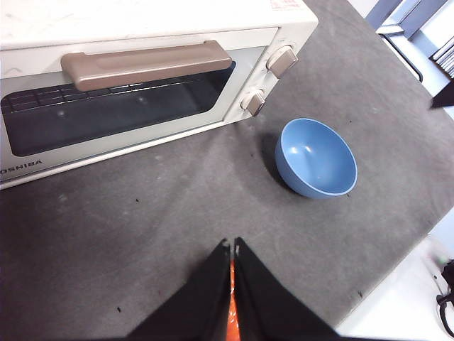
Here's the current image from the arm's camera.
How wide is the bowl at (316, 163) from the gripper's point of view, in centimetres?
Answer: Approximately 13.1 centimetres.
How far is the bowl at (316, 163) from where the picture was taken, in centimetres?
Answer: Approximately 53.8 centimetres.
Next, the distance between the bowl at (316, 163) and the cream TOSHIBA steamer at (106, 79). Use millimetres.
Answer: Approximately 388 millimetres.
